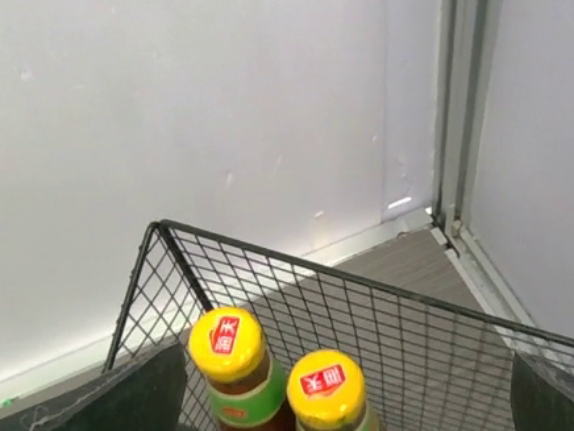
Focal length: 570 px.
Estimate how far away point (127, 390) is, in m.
0.12
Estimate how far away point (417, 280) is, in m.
0.54
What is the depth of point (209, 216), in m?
0.48
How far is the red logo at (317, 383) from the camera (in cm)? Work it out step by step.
Actual size ≈ 1.9 cm
Edge pixels: (302, 389), (344, 374)
Size in the image = sqrt((344 - 302)^2 + (389 - 374)^2) = 45 px
Distance from the camera = focal length * actual size / size in the image = 570 * 1.9 / 45 = 24.1 cm
